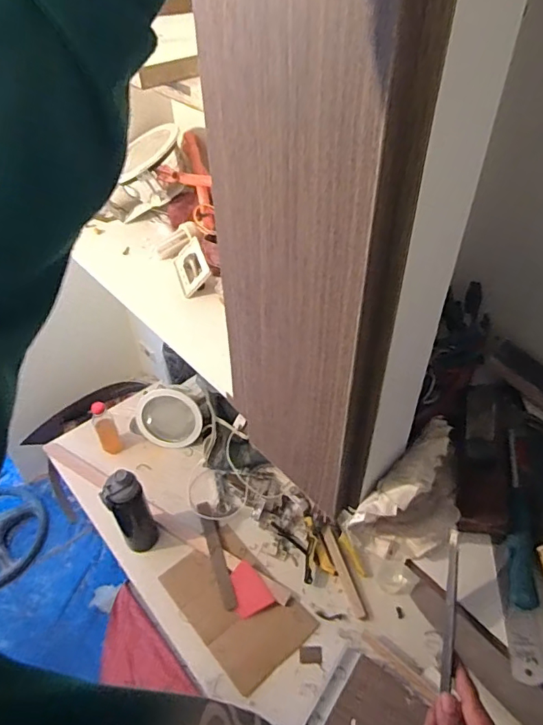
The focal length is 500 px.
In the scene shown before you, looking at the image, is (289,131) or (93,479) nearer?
(289,131)

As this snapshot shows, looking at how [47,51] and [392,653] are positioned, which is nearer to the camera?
[47,51]

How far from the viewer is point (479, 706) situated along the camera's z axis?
44.6 centimetres

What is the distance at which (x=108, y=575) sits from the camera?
2.05 meters

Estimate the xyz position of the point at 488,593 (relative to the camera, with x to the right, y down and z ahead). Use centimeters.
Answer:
(22.6, 24.1, 51.7)

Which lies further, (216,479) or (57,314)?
(57,314)

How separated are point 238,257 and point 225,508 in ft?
3.02

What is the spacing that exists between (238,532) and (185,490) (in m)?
0.20

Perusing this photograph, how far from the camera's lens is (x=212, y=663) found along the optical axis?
1.02 m

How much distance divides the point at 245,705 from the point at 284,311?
0.89m

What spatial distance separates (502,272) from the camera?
71.0 centimetres

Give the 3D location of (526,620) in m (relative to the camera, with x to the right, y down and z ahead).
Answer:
(0.253, 0.256, 0.491)

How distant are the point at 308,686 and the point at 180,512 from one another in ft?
1.61

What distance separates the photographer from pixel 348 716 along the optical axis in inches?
36.23

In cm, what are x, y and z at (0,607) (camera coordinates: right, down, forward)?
(-110.7, 99.7, 202.1)

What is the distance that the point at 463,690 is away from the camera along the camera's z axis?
46.0cm

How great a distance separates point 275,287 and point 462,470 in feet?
1.09

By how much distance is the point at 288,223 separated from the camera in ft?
1.29

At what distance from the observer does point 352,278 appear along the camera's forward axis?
36.6 cm

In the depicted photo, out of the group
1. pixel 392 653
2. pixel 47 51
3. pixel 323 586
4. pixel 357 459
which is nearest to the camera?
pixel 47 51

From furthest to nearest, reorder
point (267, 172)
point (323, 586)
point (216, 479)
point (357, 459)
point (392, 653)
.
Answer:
point (216, 479) > point (323, 586) > point (392, 653) > point (357, 459) > point (267, 172)

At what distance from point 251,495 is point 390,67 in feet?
3.67

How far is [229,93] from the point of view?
0.37 m
